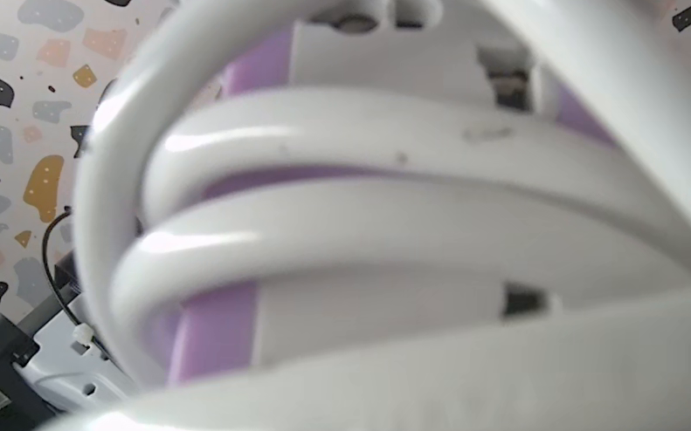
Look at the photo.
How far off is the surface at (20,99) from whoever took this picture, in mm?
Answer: 686
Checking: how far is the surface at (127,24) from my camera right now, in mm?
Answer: 674
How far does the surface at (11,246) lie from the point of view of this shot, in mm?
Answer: 735
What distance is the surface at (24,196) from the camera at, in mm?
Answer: 720
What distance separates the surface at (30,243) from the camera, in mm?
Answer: 736
